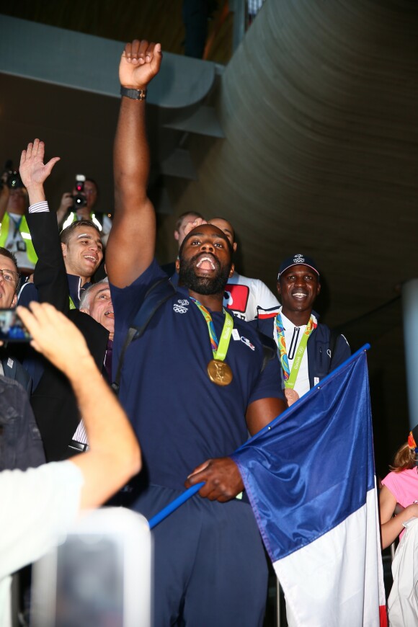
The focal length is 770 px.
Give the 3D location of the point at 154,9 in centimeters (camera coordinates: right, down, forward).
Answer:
(-75, -417, 1058)

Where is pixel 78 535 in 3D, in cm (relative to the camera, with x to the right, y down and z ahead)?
(-21, 36, 125)

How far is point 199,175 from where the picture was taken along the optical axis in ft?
29.1

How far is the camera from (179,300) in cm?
288

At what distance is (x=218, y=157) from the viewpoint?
8344 mm

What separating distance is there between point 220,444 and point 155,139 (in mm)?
6508

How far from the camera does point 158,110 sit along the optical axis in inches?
319

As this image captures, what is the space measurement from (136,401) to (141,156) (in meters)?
0.87

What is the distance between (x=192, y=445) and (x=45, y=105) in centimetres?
632

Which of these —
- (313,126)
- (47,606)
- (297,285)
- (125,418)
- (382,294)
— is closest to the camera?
(47,606)

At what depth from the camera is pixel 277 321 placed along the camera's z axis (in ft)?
13.7

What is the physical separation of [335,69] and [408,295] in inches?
132

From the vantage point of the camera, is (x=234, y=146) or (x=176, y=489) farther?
(x=234, y=146)

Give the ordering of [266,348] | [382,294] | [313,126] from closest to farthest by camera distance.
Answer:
[266,348], [313,126], [382,294]

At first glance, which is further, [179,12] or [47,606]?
[179,12]

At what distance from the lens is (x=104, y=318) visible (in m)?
3.46

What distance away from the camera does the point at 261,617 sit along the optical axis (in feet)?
8.10

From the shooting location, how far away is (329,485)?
2914 mm

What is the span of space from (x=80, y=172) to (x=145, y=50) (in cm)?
660

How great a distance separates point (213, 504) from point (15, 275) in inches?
53.1

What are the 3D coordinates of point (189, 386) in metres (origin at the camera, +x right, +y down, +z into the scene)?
(-0.07, 0.25, 2.63)

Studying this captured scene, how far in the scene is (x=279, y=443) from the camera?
9.42 ft

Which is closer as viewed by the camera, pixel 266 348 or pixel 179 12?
pixel 266 348
